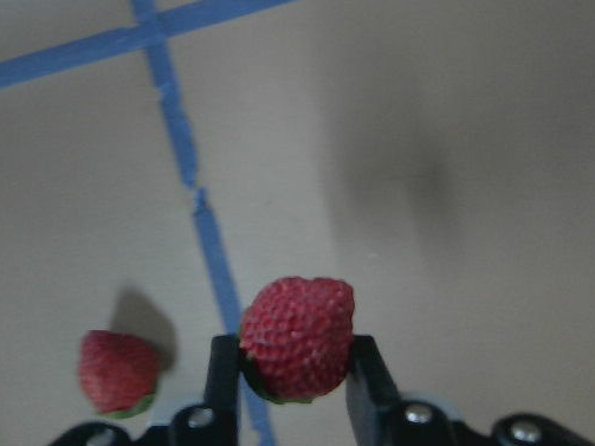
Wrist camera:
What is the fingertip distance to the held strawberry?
3.1 cm
